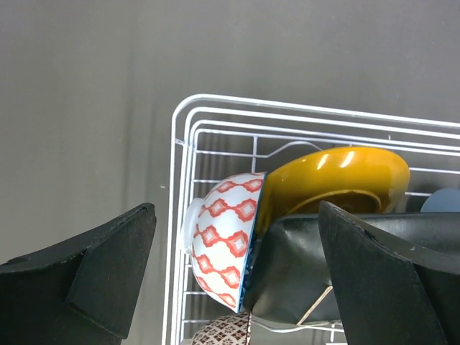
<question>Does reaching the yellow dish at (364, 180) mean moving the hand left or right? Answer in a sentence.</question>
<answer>To line up with the yellow dish at (364, 180), the gripper must shift right.</answer>
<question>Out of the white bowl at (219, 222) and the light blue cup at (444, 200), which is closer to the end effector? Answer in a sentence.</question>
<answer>Comparing the white bowl at (219, 222) with the light blue cup at (444, 200), the fingertips are nearer to the white bowl.</answer>
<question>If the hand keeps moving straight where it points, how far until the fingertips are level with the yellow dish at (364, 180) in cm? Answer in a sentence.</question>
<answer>Only counting the approach direction, the yellow dish at (364, 180) is forward of the fingertip plane by 5.5 centimeters.</answer>
